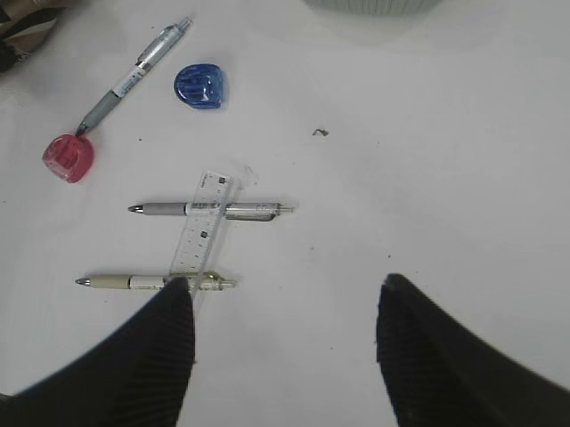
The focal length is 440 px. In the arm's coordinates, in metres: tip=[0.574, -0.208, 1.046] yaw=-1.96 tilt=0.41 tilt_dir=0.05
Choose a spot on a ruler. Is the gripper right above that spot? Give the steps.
Ruler: at (203, 234)
Spot straight below the gripper: (331, 209)
Gap right in the picture ≈ -0.111 m
Gap up in the picture ≈ -0.021 m
Picture right, in the arm's axes = (cos(yaw), sin(yaw)) = (cos(-1.96), sin(-1.96)) = (-0.379, -0.925)
Picture up, in the arm's axes = (-sin(yaw), cos(yaw)) = (0.925, -0.379)
Move = gap right × picture right + gap up × picture up = -0.111 × (-0.379, -0.925) + (-0.021) × (0.925, -0.379) = (0.023, 0.111) m
Target = tip + move = (0.574, -0.208) + (0.023, 0.111) = (0.597, -0.097) m
Distance to move = √(0.023² + 0.111²) = 0.113 m
Lined up (within 0.02 m)? 0.113 ≥ 0.02, so no
